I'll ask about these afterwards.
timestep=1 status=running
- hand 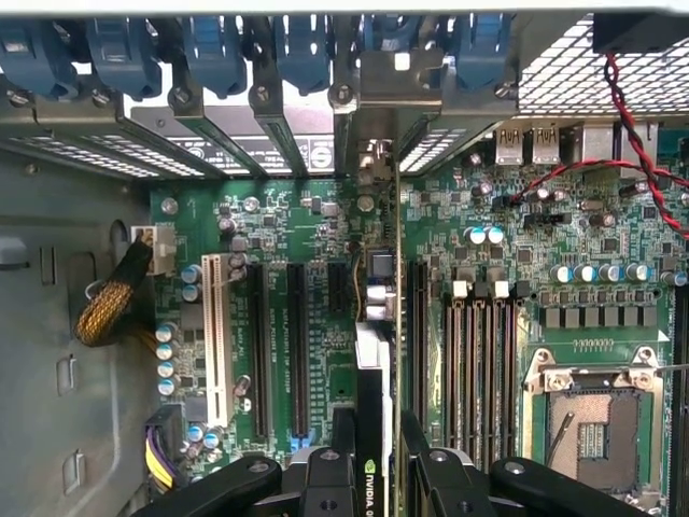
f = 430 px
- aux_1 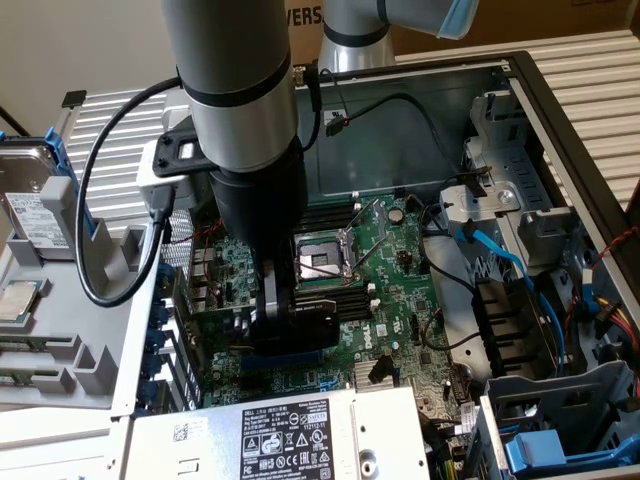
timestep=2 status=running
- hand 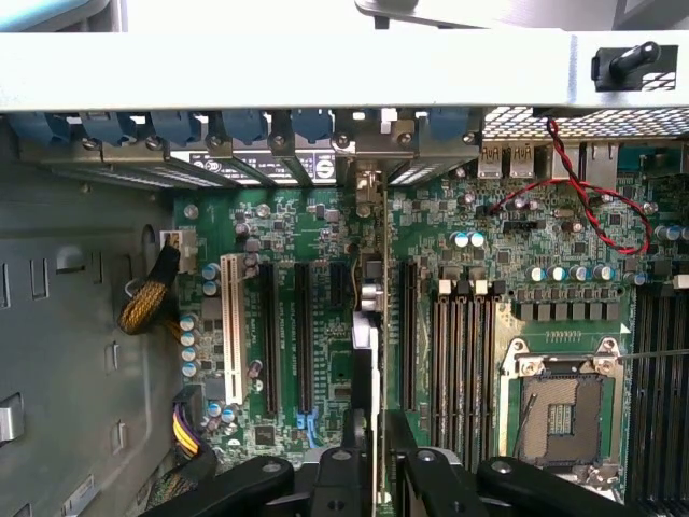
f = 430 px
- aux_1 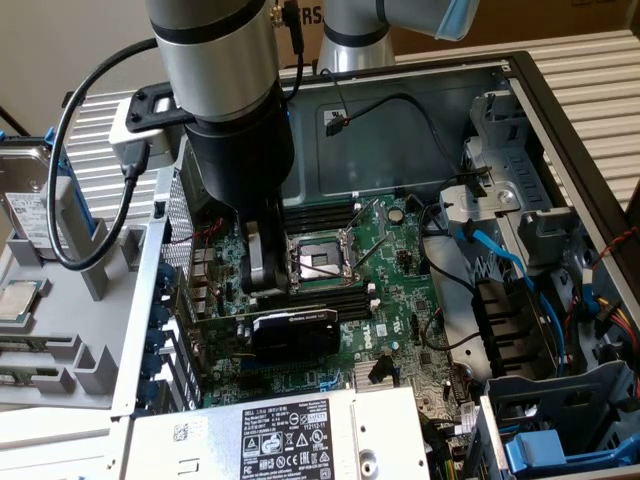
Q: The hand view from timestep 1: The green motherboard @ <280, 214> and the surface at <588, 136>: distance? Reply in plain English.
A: Around 5.9 in.
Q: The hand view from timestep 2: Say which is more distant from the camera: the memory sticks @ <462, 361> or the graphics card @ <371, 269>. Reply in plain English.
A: The more distant is the memory sticks.
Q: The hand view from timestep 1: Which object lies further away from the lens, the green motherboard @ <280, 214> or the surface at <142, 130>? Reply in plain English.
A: The green motherboard @ <280, 214> is further.
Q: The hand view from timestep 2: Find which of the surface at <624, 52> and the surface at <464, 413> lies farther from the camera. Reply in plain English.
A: The surface at <464, 413>.
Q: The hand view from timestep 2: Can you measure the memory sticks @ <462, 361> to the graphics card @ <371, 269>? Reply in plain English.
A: 4.2 in or so.
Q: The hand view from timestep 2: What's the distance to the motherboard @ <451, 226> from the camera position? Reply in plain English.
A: I'd say 9.8 in.
